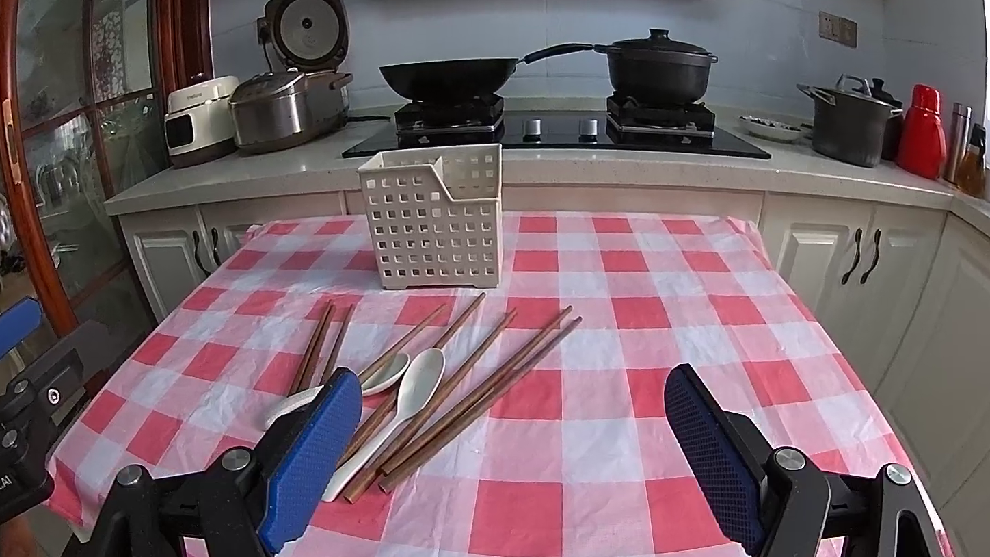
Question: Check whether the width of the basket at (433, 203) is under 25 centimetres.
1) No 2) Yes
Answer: 2

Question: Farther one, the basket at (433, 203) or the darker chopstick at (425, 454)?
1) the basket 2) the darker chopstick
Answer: 1

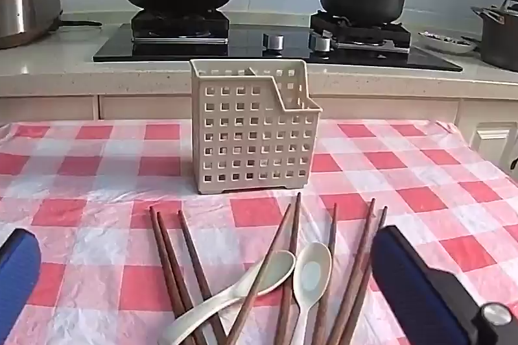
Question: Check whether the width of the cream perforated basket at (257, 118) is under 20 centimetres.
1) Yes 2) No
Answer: 1

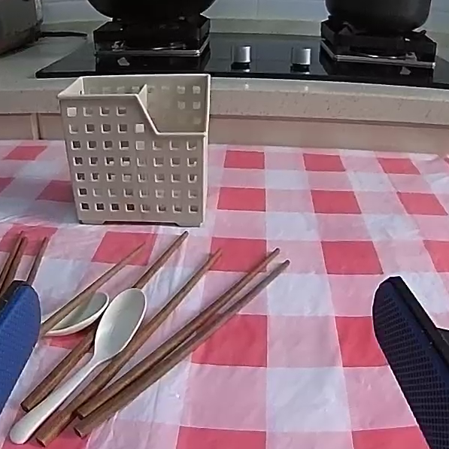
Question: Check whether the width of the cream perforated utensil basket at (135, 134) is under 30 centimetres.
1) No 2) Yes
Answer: 2

